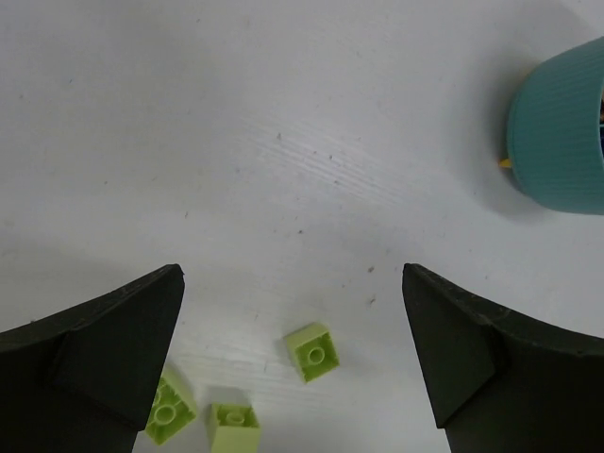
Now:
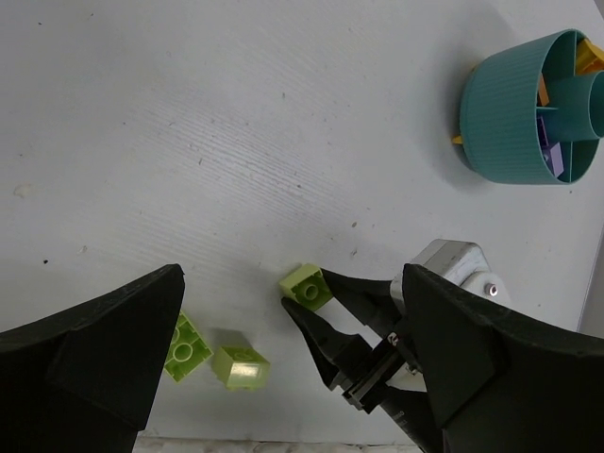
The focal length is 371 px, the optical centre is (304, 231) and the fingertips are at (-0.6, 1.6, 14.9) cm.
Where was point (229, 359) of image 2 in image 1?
[216, 423]
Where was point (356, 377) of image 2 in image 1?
out of view
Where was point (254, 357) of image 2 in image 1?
[247, 419]
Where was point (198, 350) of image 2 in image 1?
[182, 413]
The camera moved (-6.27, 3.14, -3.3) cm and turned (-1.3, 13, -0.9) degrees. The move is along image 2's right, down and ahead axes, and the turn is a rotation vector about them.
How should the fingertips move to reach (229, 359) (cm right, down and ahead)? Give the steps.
Match in image 1: (216, 423)
Lens distortion: small
With the camera's turn undone = (216, 423) rotated by (1.3, -13, 0.9) degrees = (119, 426)
Shift in x = 119 - 229 = -110 px
Pixels from centre = 119 - 304 = -185 px
Depth = (focal length × move right - pixels from centre × move ahead) / shift = (371 × (-6.27) - (-185) × (-3.3)) / (-110) = (-2326.17 - 610.5) / (-110) = -2936.67 / (-110) = 26.7 cm
Right of the camera = (x - centre x) × depth / focal length = (229 - 304) × 26.7 / 371 = -5.4 cm
Down from the camera = (y - centre y) × depth / focal length = (359 - 231) × 26.7 / 371 = 9.2 cm
Offset = (right, down, depth) - fingertips = (-5.4, 9.2, 26.7) - (-0.6, 1.6, 14.9) = (-4.8, 7.6, 11.8) cm
Would the fingertips close on that exact spot? no
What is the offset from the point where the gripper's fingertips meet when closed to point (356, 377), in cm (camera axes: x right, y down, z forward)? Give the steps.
Match in image 1: out of view, so can't triangulate
Depth by eye ≈ 20.8 cm
Right of the camera = (x - centre x) × depth / focal length = (356 - 304) × 20.8 / 371 = 2.9 cm
Down from the camera = (y - centre y) × depth / focal length = (377 - 231) × 20.8 / 371 = 8.2 cm
Offset = (right, down, depth) - fingertips = (2.9, 8.2, 20.8) - (-0.6, 1.6, 14.9) = (3.5, 6.6, 5.9) cm
Would the fingertips close on that exact spot? no
